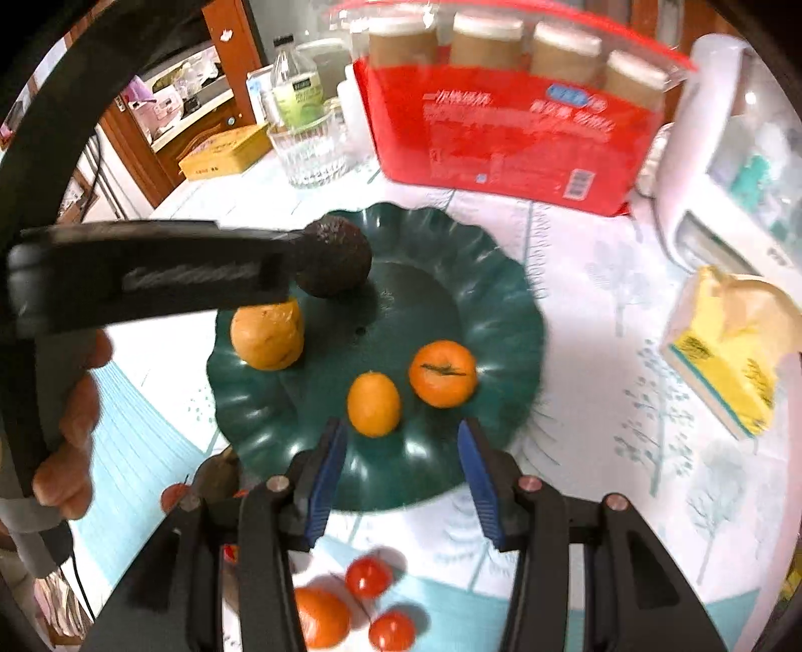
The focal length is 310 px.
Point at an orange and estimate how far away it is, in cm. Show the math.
Pixel: (444, 379)
Opposite edges: (439, 340), (446, 407)
Size in the image = sqrt((446 - 439)^2 + (407 - 340)^2) = 67 px
Real size: about 3.9 cm
Depth = focal length * real size / size in the image = 310 * 3.9 / 67 = 18.0 cm
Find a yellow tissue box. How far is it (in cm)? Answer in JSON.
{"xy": [229, 152], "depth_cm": 35.9}
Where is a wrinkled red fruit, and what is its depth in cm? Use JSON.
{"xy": [179, 490], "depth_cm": 15.6}
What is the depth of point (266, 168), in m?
0.382
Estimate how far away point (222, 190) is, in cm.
37.4
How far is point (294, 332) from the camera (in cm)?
19.4
